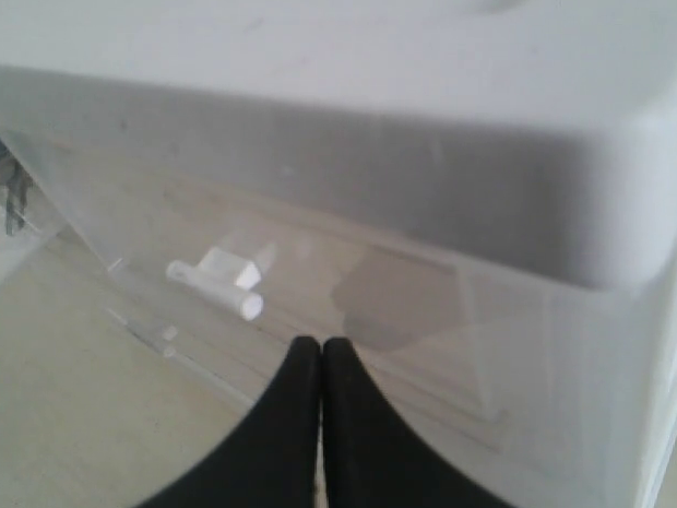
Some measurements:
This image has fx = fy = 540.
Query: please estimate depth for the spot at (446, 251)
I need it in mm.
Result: 63 mm
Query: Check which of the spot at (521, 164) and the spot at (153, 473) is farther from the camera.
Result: the spot at (153, 473)
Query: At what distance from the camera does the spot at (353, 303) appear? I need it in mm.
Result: 118 mm
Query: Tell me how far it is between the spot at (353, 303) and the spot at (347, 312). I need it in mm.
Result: 5 mm
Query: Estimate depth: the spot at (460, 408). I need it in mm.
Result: 121 mm
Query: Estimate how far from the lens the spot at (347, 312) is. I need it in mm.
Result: 123 mm
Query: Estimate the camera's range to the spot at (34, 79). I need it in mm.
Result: 106 mm
